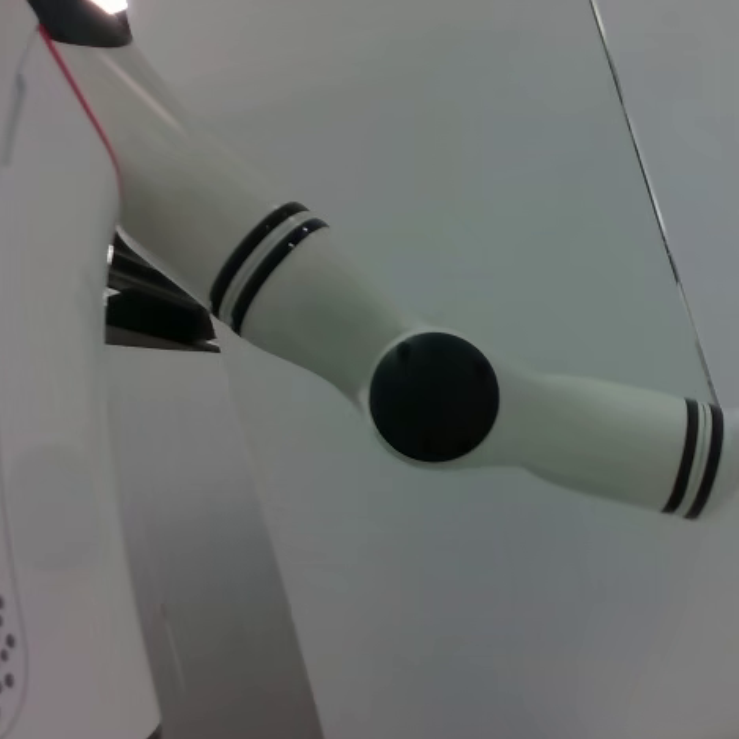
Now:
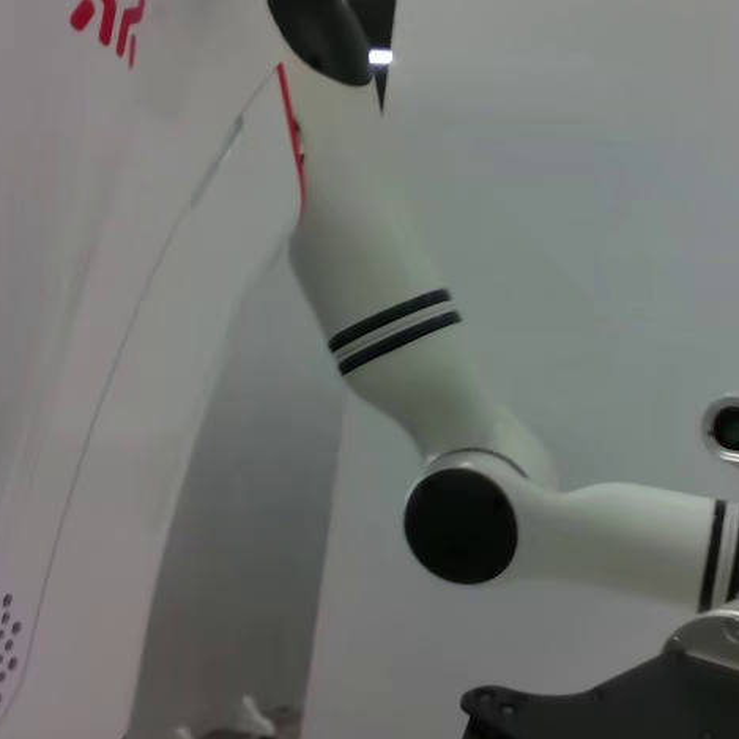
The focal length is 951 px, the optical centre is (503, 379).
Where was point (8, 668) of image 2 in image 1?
[6, 646]
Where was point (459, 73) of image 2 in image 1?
[222, 87]
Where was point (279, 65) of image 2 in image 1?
[40, 29]
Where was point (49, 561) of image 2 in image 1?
[5, 530]
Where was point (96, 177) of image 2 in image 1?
out of view
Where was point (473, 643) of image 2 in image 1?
[465, 612]
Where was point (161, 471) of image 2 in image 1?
[85, 442]
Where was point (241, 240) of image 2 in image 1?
[71, 204]
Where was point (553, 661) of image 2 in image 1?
[546, 592]
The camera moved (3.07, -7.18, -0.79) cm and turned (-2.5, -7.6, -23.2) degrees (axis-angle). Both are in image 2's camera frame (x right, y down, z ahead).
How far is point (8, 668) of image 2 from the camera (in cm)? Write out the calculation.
Match in image 1: (6, 646)
Lens distortion: small
With the camera's turn undone = (6, 646) rotated by (2.5, 7.6, 23.2) degrees = (106, 410)
Shift in y = 410 - 668 = -258 px
Pixels from centre = 410 - 379 = 31 px
Depth = (focal length * move down - pixels from centre * move ahead) / shift = (951 * (-7.18) - 31 * (-0.79)) / (-258) = (-6828.18 - (-24.49)) / (-258) = -6803.69 / (-258) = 26.4 cm
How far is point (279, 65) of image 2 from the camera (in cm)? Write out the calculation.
Match in image 1: (40, 29)
Lens distortion: small
With the camera's turn undone = (40, 29) rotated by (2.5, 7.6, 23.2) degrees = (352, -129)
Shift in y = -129 - 65 = -194 px
Pixels from centre = -129 - 379 = -508 px
Depth = (focal length * move down - pixels from centre * move ahead) / shift = (951 * (-7.18) - (-508) * (-0.79)) / (-194) = (-6828.18 - 401.32) / (-194) = -7229.5 / (-194) = 37.3 cm
